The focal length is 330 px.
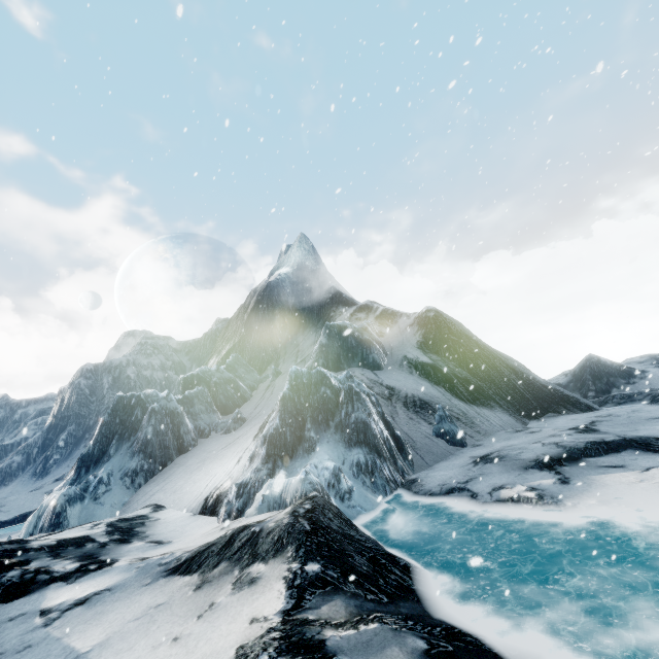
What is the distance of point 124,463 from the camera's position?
19750 millimetres

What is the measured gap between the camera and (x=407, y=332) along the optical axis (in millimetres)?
28781

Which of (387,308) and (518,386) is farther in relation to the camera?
(387,308)

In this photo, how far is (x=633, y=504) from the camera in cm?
719

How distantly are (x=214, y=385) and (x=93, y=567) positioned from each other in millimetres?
22059

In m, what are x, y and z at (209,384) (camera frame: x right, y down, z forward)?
(-11.12, 5.10, 30.53)

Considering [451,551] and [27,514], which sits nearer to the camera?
[451,551]

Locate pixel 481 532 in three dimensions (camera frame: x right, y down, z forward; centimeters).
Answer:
(359, 481, 780)

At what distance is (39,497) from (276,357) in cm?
2777

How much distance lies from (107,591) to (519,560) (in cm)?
841

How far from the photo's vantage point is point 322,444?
14.2 m

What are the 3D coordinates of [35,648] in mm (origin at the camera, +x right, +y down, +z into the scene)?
(-4931, 5346, 5527)

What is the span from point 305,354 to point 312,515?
27.1 m

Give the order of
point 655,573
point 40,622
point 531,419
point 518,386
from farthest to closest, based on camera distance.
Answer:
point 518,386
point 531,419
point 40,622
point 655,573

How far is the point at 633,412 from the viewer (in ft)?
52.6

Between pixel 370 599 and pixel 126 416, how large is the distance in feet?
76.9

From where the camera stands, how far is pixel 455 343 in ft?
82.6

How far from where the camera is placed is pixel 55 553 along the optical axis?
9.55 metres

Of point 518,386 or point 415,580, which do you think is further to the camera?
point 518,386

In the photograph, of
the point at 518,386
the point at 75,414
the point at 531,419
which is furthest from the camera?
the point at 75,414

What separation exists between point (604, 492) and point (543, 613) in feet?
15.9

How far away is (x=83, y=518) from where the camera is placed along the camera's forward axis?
1597cm

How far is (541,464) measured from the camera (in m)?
10.3
